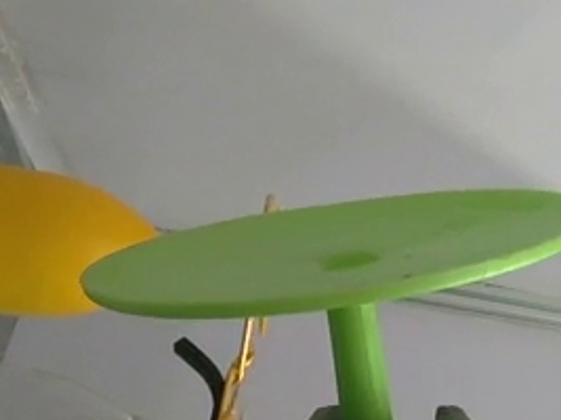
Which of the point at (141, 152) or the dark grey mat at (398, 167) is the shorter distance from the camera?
Dark grey mat not visible

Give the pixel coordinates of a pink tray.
Can't see any pink tray

Order the point at (286, 265) and the point at (221, 99) by distance to the camera: which is closest?
The point at (286, 265)

The point at (173, 112) vs the stem at (372, 383): is the first one nearer the camera? Reply YES or NO.
NO

